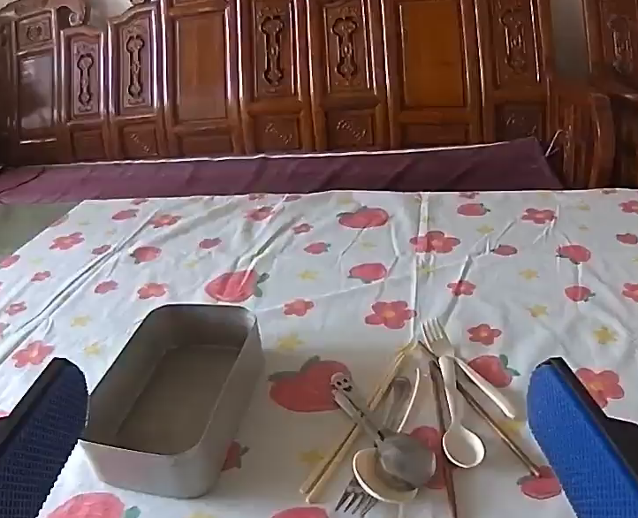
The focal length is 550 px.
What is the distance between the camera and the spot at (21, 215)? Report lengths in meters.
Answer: 1.028 meters.
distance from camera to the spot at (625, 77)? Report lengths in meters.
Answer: 1.287 meters.
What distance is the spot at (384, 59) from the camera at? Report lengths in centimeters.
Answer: 144.8 centimeters.
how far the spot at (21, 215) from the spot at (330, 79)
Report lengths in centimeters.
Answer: 91.9 centimeters.
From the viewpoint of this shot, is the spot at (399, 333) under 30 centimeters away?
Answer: No.
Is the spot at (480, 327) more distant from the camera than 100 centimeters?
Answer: No.
